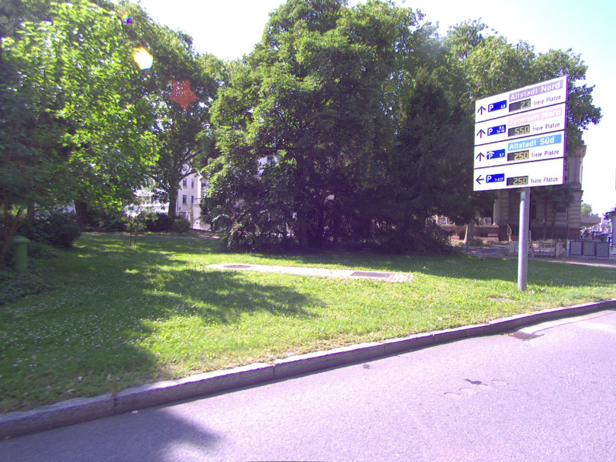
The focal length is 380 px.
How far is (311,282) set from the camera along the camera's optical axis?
27.4 ft

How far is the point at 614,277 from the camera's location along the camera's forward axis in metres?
12.7

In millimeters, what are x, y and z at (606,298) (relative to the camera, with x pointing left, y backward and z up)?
(-7073, -9374, -1547)

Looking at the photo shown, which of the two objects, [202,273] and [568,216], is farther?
[568,216]

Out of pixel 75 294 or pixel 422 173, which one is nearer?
pixel 75 294

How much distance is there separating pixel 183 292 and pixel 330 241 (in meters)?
17.8

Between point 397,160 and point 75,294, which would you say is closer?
point 75,294

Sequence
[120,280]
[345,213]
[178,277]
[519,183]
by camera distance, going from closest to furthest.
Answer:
[120,280] → [178,277] → [519,183] → [345,213]

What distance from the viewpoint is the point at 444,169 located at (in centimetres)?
1743

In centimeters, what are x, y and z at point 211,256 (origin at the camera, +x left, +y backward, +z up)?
(344, -1340, -87)

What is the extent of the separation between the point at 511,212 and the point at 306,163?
39.2 m

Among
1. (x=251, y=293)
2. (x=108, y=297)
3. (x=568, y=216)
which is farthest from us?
(x=568, y=216)

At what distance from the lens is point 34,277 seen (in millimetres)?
6369

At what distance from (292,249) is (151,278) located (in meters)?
10.9

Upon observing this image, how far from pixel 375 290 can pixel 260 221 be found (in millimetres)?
9798

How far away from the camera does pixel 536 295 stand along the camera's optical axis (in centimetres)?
861

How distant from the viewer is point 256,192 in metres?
19.5

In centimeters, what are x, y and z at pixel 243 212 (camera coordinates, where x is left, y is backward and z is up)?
(276, -1587, 74)

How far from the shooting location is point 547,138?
9.21 metres

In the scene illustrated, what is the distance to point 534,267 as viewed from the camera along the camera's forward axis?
46.8 feet

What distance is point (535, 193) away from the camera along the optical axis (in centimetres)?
4278

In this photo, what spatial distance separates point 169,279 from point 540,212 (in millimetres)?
45888

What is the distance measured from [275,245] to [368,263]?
744 cm
